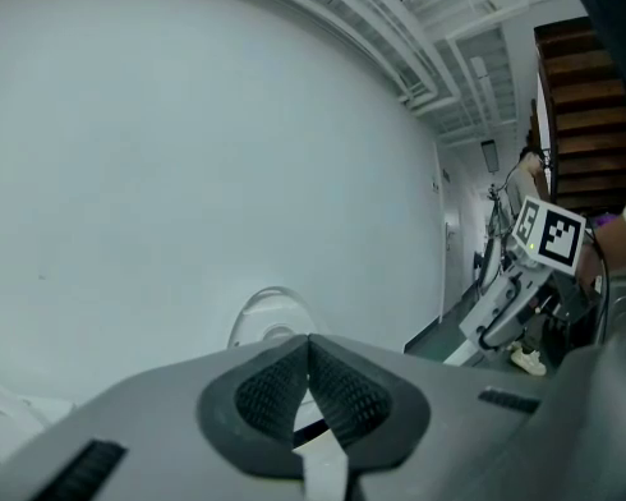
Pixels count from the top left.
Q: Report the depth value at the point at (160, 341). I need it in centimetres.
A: approx. 45.3 centimetres
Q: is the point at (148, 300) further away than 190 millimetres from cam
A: yes
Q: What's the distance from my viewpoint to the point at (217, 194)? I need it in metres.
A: approx. 0.549 metres
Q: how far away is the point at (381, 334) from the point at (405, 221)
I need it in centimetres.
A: approx. 77.2 centimetres
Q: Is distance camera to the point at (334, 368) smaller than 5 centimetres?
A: no
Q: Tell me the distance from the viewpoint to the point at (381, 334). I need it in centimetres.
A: approx. 110.1 centimetres
